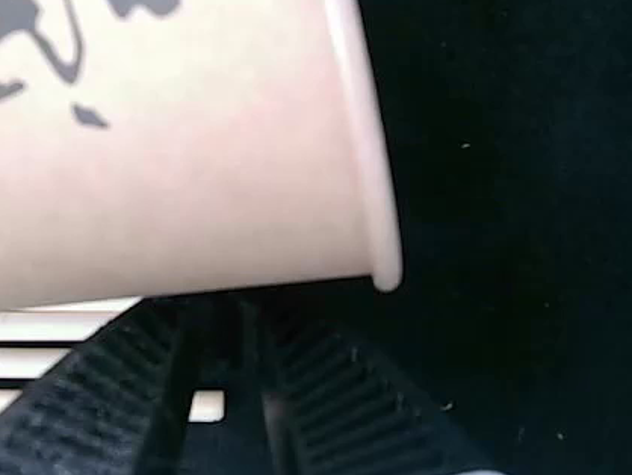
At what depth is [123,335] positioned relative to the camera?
107 millimetres

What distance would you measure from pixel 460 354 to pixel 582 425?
0.086 ft

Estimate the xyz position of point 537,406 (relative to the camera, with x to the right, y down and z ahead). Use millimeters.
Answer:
(42, 32, 139)

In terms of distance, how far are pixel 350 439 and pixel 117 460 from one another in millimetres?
30

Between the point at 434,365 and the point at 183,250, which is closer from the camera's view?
the point at 183,250

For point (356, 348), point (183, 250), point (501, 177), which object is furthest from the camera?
point (501, 177)

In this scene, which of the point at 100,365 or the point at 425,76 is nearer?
the point at 100,365

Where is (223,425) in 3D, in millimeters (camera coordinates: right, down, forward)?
(-18, 37, 137)

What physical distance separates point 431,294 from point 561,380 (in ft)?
0.096

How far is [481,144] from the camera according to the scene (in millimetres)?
138

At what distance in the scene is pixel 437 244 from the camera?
0.138 m

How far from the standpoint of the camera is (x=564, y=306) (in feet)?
0.454

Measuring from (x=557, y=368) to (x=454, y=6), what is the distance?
0.241ft

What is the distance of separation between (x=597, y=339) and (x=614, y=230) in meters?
0.021

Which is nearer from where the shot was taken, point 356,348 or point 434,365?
point 356,348

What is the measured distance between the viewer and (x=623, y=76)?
138mm

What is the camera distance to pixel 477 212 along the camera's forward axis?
0.137 meters

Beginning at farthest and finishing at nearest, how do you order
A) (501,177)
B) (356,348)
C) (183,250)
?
1. (501,177)
2. (356,348)
3. (183,250)

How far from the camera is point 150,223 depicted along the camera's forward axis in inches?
3.14

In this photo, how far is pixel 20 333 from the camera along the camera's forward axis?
0.136 m

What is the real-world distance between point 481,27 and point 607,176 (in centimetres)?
3.8

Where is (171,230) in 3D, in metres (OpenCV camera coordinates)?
(-0.017, -0.001, 0.081)

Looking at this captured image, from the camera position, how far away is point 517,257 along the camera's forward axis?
0.137m
